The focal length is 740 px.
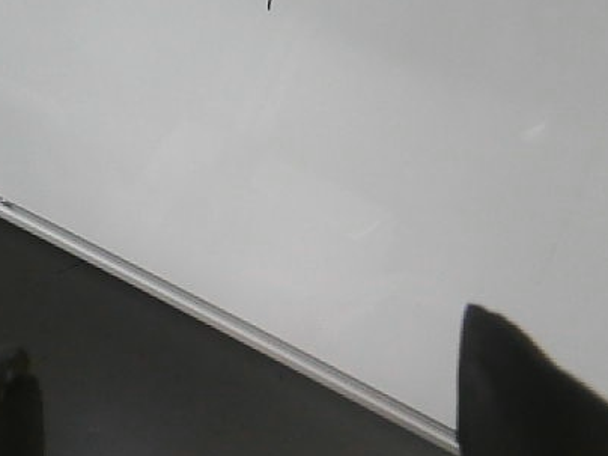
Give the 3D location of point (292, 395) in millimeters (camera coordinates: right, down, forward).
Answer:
(-20, 274, 1239)

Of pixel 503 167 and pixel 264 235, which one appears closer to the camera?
pixel 503 167

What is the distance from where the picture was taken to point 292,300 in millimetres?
495

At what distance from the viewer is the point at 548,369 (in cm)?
10.2

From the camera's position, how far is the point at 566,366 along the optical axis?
44.5 centimetres

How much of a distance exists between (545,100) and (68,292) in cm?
105.6

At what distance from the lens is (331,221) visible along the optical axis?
1.493ft

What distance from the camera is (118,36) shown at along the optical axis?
44.4 centimetres

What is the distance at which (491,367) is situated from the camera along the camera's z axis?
0.349ft

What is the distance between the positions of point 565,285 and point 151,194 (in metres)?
0.26

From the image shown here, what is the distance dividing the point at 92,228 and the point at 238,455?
755 mm

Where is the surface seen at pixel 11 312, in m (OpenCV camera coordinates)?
(-0.504, 0.146, 1.251)

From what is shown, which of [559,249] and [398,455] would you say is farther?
[398,455]

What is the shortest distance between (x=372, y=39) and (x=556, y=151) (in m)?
0.11

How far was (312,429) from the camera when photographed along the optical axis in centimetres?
121.9

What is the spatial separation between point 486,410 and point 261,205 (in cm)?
36.5

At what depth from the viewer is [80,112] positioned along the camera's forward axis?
1.579 ft

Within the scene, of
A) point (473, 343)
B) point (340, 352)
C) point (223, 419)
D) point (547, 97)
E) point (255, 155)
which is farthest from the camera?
point (223, 419)

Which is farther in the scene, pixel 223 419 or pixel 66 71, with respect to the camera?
pixel 223 419

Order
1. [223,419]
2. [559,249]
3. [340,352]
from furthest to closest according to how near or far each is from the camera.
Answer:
[223,419]
[340,352]
[559,249]

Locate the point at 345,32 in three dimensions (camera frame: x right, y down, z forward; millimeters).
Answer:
(22, -105, 396)

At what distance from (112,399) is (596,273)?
3.144 ft

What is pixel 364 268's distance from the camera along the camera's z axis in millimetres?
462
